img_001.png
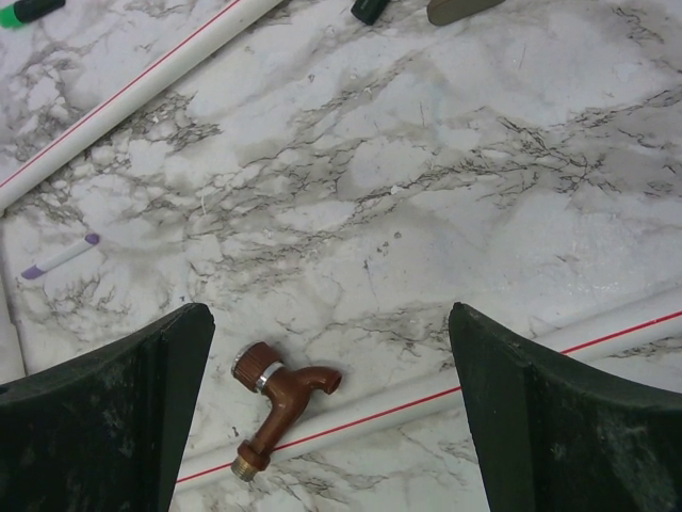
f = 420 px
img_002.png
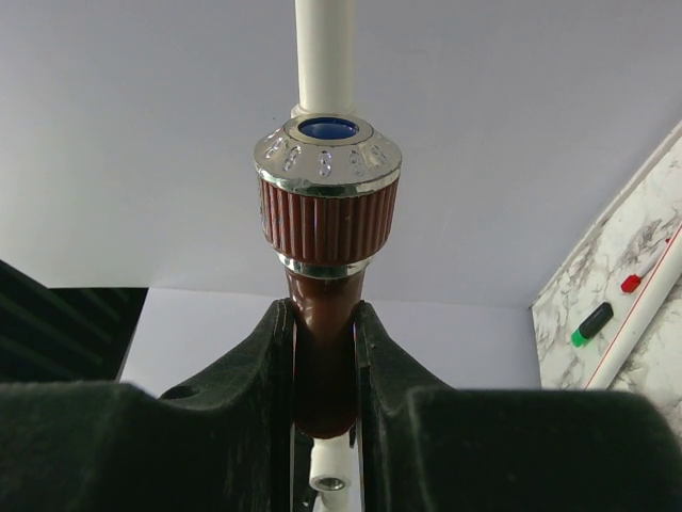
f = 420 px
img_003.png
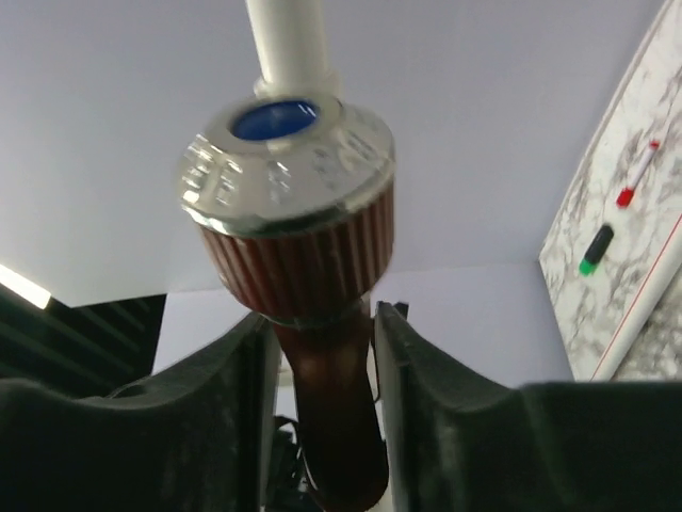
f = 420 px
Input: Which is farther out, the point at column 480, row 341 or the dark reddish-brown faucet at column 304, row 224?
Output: point at column 480, row 341
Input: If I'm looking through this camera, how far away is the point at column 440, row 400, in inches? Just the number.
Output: 2.6
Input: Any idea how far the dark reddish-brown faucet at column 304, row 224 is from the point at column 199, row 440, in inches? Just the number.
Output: 1.5
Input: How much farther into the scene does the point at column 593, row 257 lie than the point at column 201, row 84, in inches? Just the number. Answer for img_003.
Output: 4.5
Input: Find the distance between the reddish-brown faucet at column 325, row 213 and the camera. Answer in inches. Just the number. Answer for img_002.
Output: 4.0
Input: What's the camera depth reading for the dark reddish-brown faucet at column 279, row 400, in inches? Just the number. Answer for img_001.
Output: 13.1
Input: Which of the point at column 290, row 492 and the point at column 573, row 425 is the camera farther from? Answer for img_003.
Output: point at column 290, row 492
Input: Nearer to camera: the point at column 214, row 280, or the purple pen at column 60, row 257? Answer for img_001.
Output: point at column 214, row 280
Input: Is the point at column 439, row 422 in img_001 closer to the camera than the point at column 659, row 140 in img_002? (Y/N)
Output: Y
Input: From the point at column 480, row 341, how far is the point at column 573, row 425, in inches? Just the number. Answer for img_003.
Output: 37.3
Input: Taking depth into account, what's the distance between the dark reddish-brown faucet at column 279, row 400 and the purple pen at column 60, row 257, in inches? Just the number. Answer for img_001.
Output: 13.1
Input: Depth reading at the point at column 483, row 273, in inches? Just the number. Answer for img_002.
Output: 34.2
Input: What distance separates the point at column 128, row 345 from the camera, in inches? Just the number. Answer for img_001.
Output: 4.0
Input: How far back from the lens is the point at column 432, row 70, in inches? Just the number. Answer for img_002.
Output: 18.7
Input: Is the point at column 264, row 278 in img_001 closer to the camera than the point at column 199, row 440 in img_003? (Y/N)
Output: N
